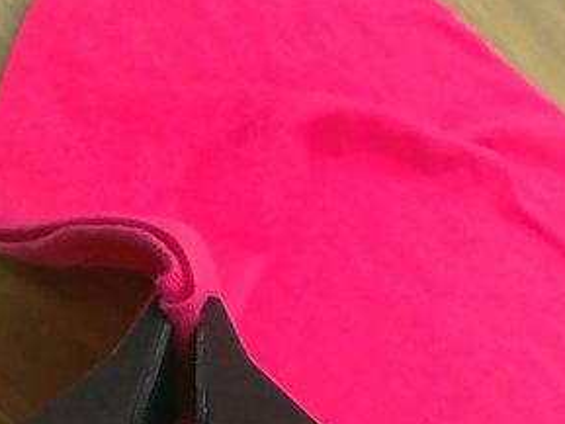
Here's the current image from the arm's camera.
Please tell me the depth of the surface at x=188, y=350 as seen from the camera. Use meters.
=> 0.121 m
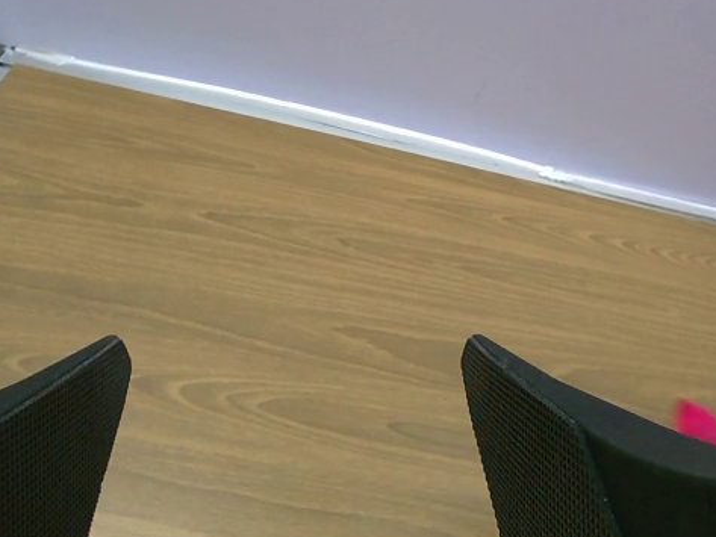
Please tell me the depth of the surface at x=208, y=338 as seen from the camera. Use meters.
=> 0.441 m
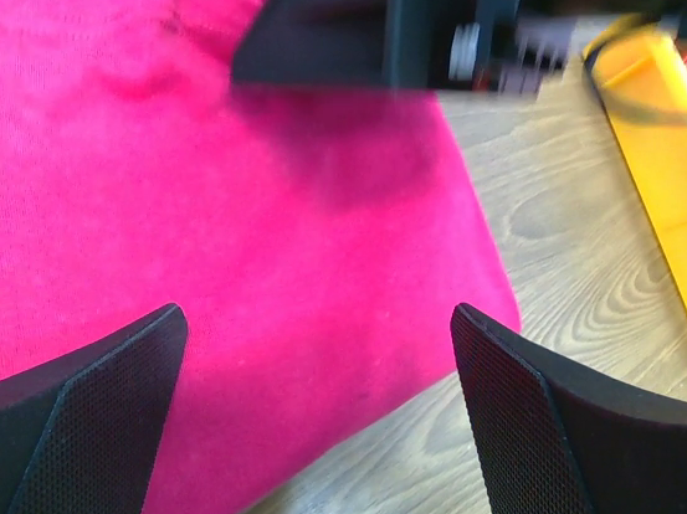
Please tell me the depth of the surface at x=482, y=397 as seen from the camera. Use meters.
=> 0.121 m
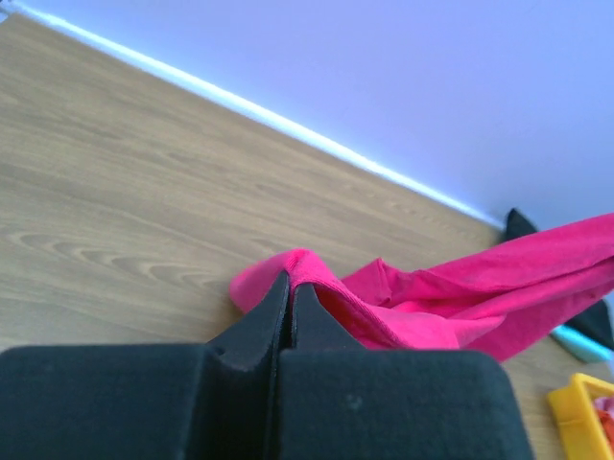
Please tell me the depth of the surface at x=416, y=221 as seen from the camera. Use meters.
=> 0.668 m
